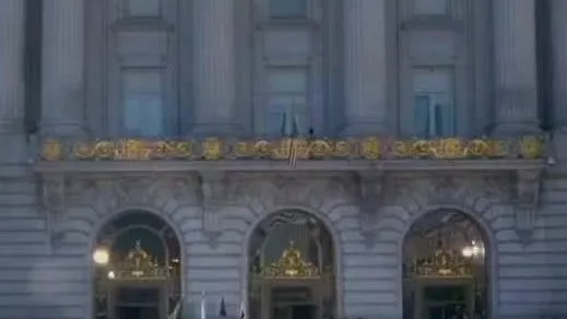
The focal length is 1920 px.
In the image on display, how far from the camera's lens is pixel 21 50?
63442 mm

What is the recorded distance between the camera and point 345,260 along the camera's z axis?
6220cm

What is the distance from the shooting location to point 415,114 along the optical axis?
6603 centimetres

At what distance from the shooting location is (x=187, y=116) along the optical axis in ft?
212

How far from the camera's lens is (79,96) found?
63.1m

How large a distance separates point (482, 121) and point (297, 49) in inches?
268

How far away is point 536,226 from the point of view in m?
62.4

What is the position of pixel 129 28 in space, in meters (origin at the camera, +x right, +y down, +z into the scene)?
(-5.26, -4.46, 65.73)

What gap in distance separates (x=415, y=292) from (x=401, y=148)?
17.0ft

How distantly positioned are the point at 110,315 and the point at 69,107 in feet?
22.9

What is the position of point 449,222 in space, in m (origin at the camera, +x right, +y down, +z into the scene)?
(5.48, 2.07, 63.33)

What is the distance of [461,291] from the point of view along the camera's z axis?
63.8 meters

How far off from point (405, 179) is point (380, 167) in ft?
3.86

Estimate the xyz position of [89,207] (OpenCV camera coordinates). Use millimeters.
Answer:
(-6301, 1540, 62249)

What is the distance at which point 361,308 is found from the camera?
204 ft

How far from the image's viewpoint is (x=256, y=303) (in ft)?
208

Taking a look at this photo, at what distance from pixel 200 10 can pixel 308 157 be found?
20.7 ft

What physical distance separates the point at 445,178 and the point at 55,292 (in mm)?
13147
